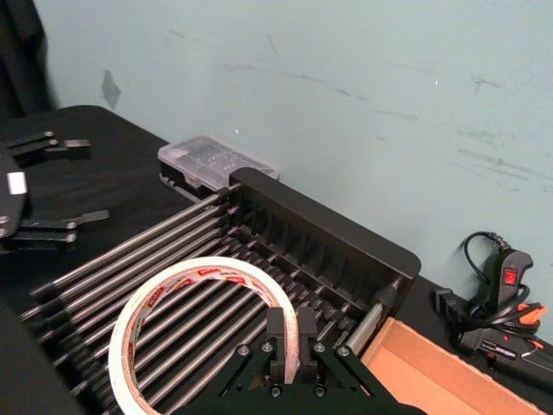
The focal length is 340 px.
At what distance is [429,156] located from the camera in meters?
0.33

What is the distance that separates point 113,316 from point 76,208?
0.20 meters

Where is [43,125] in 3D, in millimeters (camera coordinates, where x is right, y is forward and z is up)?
(-441, 632, 163)

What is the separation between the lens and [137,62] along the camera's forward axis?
22.85 inches

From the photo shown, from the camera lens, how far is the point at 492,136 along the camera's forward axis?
291 millimetres

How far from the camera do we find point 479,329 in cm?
30.7

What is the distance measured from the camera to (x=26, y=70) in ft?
2.54

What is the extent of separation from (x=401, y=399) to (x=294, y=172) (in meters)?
0.29

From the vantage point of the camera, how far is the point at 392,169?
0.36 metres

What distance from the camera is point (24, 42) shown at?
76.9cm

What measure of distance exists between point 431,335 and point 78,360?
0.32 meters

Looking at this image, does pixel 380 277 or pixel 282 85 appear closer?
pixel 380 277

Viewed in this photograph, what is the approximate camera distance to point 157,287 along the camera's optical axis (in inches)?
7.18

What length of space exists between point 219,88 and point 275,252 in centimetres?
25.4

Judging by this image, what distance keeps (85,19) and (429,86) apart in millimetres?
641

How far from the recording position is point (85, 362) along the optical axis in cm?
26.9

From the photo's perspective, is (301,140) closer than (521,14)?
No

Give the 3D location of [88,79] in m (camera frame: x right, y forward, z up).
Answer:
(-0.407, 0.721, 0.284)

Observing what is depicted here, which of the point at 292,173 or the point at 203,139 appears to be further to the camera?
the point at 203,139

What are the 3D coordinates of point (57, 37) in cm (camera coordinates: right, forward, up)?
(-48.0, 73.1, 38.0)

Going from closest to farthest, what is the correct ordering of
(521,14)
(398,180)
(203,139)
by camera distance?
(521,14) < (398,180) < (203,139)

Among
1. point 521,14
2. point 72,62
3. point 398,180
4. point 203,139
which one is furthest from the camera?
point 72,62

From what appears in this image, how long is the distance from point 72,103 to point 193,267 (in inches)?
33.22
